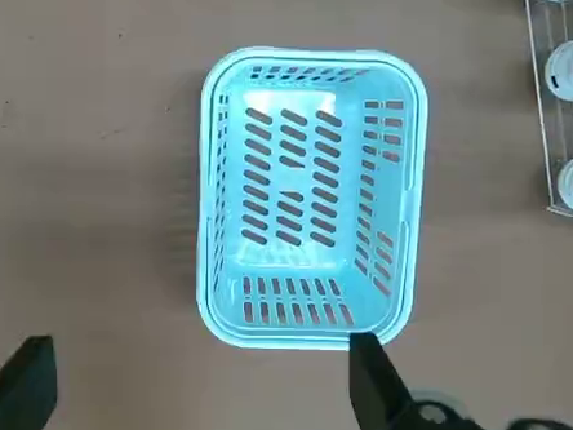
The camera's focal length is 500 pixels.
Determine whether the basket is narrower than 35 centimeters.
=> yes
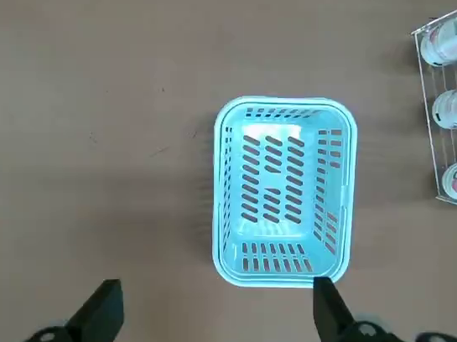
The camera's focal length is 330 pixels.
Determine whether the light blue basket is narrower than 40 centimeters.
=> yes
